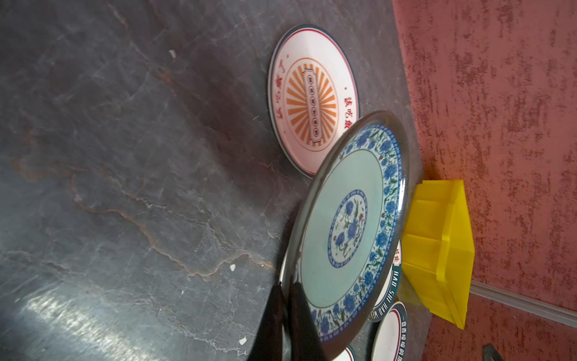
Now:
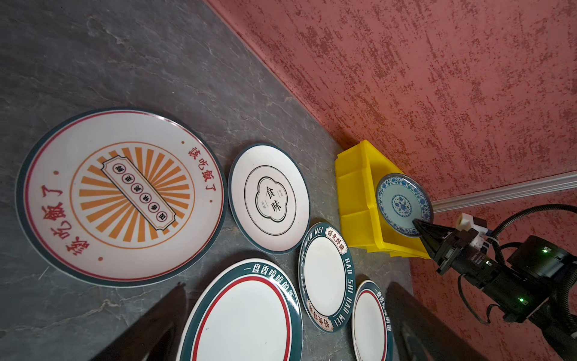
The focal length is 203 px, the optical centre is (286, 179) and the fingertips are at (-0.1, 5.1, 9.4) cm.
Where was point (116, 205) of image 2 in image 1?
[300, 103]
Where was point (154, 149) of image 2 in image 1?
[329, 81]
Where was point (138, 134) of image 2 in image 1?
[327, 63]
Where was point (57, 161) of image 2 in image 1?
[291, 49]
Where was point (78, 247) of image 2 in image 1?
[279, 114]
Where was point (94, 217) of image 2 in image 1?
[289, 102]
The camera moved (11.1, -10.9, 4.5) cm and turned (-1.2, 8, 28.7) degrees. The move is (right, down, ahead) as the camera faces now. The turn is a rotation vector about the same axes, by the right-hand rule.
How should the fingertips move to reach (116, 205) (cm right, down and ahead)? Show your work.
Same point in image 1: (300, 103)
Lens distortion: small
Corrected for the turn = (300, 103) rotated by (1.2, -8, -28.7) degrees = (233, 107)
Parallax in x = 233 - 116 = 117 px
Pixels from centre = 233 - 286 = -53 px
Depth = (focal length * move right - pixels from centre * move ahead) / parallax = (203 * 11.1 - (-53) * 4.5) / 117 = (2253.3 - (-238.5)) / 117 = 2491.8 / 117 = 21.3 cm
Right of the camera = (x - centre x) * depth / focal length = (116 - 286) * 21.3 / 203 = -17.8 cm
Down from the camera = (y - centre y) * depth / focal length = (205 - 179) * 21.3 / 203 = 2.7 cm
Offset = (right, down, depth) - fingertips = (-17.8, 2.7, 21.3) - (-0.1, 5.1, 9.4) = (-17.7, -2.4, 11.9) cm
Would the fingertips close on that exact spot? no
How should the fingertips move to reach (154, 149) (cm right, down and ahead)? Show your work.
Same point in image 1: (329, 81)
Lens distortion: small
Corrected for the turn = (329, 81) rotated by (1.2, -8, -28.7) degrees = (248, 74)
Parallax in x = 248 - 154 = 94 px
Pixels from centre = 248 - 286 = -38 px
Depth = (focal length * move right - pixels from centre * move ahead) / parallax = (203 * 11.1 - (-38) * 4.5) / 94 = (2253.3 - (-171)) / 94 = 2424.3 / 94 = 25.8 cm
Right of the camera: about -16.7 cm
Down from the camera: about -3.5 cm
Offset = (right, down, depth) - fingertips = (-16.7, -3.5, 25.8) - (-0.1, 5.1, 9.4) = (-16.6, -8.6, 16.4) cm
Would the fingertips close on that exact spot? no
